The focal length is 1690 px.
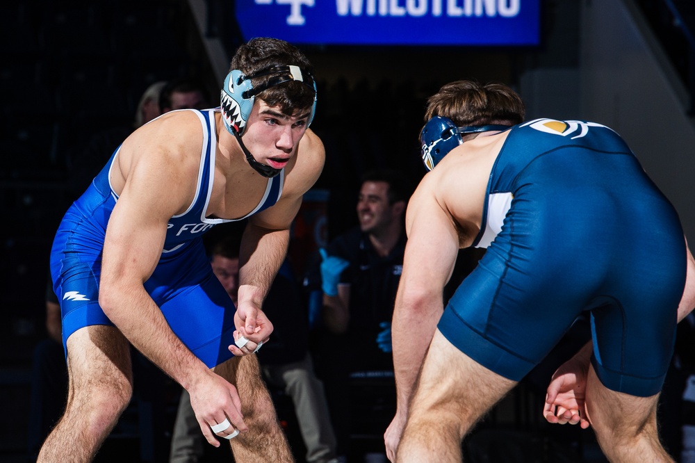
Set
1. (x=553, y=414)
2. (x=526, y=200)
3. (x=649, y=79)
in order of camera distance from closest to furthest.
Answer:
(x=526, y=200), (x=553, y=414), (x=649, y=79)

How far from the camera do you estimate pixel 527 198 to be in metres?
4.25

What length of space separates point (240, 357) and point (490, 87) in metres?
1.28

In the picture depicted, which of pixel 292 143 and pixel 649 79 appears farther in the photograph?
pixel 649 79

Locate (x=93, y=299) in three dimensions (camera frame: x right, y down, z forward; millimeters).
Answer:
(-812, 219, 5414)

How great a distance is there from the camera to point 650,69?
12.0m

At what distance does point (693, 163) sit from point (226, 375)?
5856 millimetres

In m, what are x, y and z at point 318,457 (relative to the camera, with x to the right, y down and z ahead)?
(-0.14, 1.09, 8.16)

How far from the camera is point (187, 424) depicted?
8.14 metres

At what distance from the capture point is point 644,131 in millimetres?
12219

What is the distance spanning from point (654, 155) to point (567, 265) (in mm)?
7992

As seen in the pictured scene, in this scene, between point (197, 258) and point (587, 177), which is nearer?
point (587, 177)

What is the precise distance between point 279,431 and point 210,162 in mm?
1178

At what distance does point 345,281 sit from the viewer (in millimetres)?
9141

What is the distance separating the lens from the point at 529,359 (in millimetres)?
4215

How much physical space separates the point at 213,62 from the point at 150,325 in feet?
35.3

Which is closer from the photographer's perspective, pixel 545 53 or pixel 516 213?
pixel 516 213

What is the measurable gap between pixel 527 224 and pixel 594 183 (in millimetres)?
206

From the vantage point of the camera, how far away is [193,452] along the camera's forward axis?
812cm

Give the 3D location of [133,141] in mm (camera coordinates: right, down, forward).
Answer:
(-640, -269, 5070)

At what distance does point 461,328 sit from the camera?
4.25 m

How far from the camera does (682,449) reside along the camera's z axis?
26.4ft

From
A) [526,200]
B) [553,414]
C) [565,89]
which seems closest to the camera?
[526,200]
